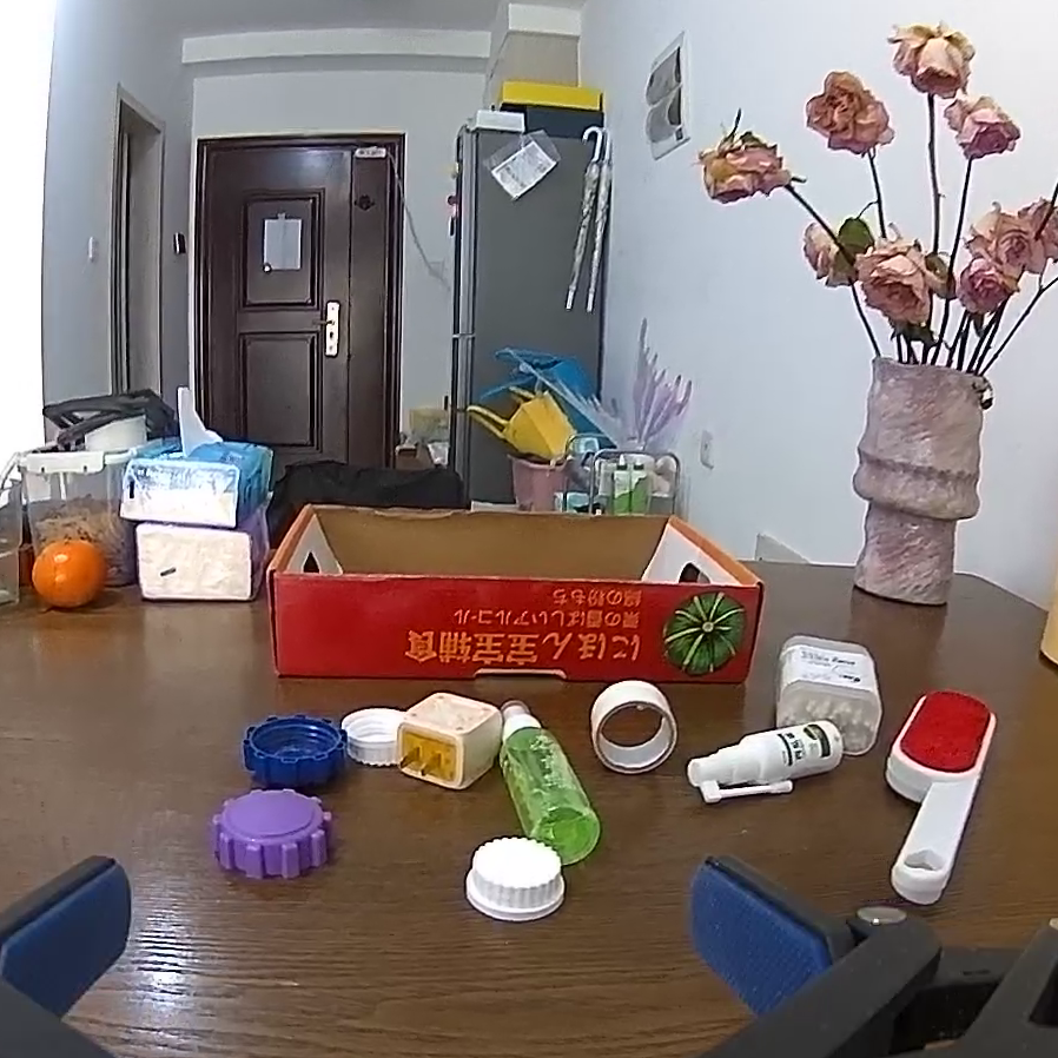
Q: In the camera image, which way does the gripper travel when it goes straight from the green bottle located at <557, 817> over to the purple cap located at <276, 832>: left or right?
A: left
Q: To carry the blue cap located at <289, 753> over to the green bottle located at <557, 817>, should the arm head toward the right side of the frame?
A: yes
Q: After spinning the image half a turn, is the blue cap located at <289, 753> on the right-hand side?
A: yes
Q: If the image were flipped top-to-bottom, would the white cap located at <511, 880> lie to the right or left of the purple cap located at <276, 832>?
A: right
